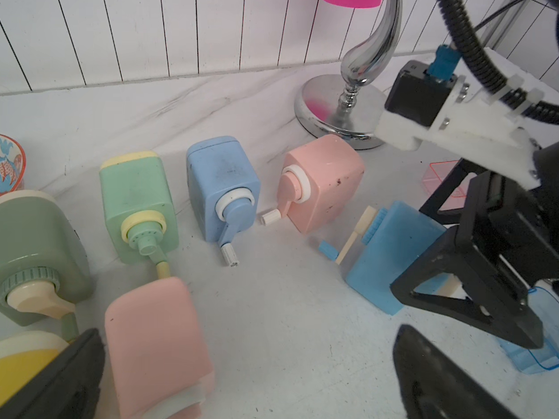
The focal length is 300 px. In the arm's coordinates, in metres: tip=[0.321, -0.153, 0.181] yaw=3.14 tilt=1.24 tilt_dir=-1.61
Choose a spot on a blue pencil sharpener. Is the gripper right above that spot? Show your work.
Blue pencil sharpener: at (223, 181)
Where the gripper would land: (214, 415)
Error right in the image ≈ -0.003 m
Error up in the image ≈ 0.137 m
Image right, in the arm's axes = (cos(yaw), sin(yaw)) = (cos(3.14), sin(3.14)) = (-1.000, 0.002)
Image up, in the arm's axes = (-sin(yaw), cos(yaw)) = (-0.002, -1.000)
Move = error right × image right + error up × image up = -0.003 × (-1.000, 0.002) + 0.137 × (-0.002, -1.000) = (0.003, -0.137) m
Target = tip + move = (0.321, -0.153) + (0.003, -0.137) = (0.324, -0.290) m
Length of the move = √(0.003² + (-0.137)²) = 0.137 m
Lined up (within 0.02 m)? 0.137 ≥ 0.02, so no
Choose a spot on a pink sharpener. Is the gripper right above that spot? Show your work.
Pink sharpener: at (163, 372)
Where the gripper would land: (214, 415)
Error right in the image ≈ -0.032 m
Error up in the image ≈ 0.009 m
Image right, in the arm's axes = (cos(yaw), sin(yaw)) = (cos(3.14), sin(3.14)) = (-1.000, 0.002)
Image up, in the arm's axes = (-sin(yaw), cos(yaw)) = (-0.002, -1.000)
Move = error right × image right + error up × image up = -0.032 × (-1.000, 0.002) + 0.009 × (-0.002, -1.000) = (0.032, -0.009) m
Target = tip + move = (0.321, -0.153) + (0.032, -0.009) = (0.353, -0.162) m
Length of the move = √(0.032² + (-0.009)²) = 0.033 m
Lined up (within 0.02 m)? 0.033 ≥ 0.02, so no
